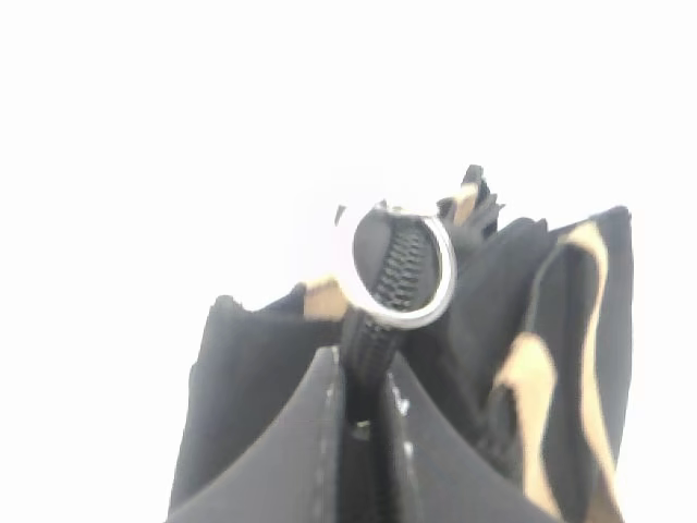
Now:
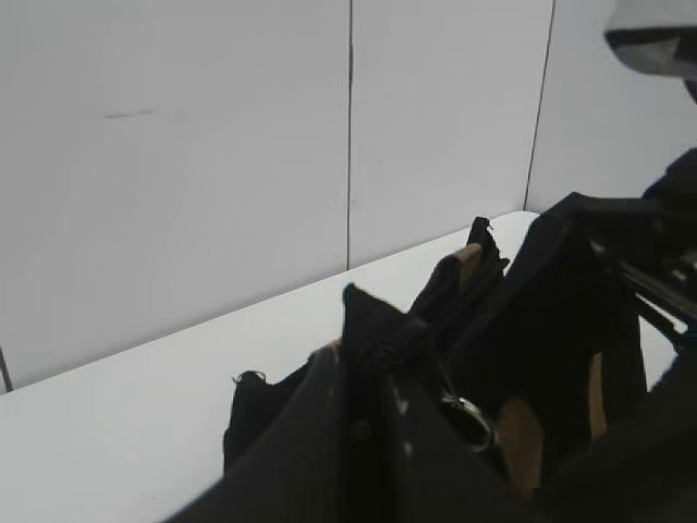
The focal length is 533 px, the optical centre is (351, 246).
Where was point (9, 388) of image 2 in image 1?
out of view
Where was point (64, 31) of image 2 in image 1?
out of view
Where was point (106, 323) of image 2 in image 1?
out of view
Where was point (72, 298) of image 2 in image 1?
out of view
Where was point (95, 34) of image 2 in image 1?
out of view
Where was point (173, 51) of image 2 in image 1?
out of view
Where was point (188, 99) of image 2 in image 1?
out of view
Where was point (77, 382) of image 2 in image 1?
out of view
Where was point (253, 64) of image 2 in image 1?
out of view
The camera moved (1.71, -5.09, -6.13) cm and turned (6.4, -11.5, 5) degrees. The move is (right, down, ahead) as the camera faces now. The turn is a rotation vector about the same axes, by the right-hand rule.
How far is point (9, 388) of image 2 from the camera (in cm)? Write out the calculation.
Match in image 1: out of view, so can't triangulate
Estimated depth ~ 46.6 cm
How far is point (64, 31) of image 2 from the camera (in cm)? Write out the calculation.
Match in image 1: out of view, so can't triangulate
Estimated depth ~ 42.6 cm
